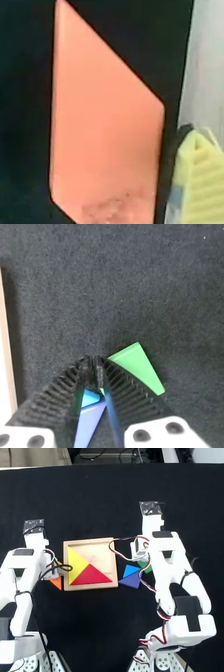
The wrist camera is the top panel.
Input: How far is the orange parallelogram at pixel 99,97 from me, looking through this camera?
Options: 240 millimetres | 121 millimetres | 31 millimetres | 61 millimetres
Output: 121 millimetres
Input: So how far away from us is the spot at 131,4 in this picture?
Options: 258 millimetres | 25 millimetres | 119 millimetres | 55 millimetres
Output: 119 millimetres
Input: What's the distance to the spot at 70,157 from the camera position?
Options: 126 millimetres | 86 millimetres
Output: 126 millimetres
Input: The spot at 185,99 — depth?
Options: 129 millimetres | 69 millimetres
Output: 129 millimetres
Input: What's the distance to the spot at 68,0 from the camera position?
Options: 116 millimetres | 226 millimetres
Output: 116 millimetres
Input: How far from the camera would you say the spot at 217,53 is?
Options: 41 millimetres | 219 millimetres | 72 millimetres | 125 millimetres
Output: 125 millimetres
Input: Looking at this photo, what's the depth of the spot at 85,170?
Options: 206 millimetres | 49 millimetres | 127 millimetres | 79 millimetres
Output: 127 millimetres
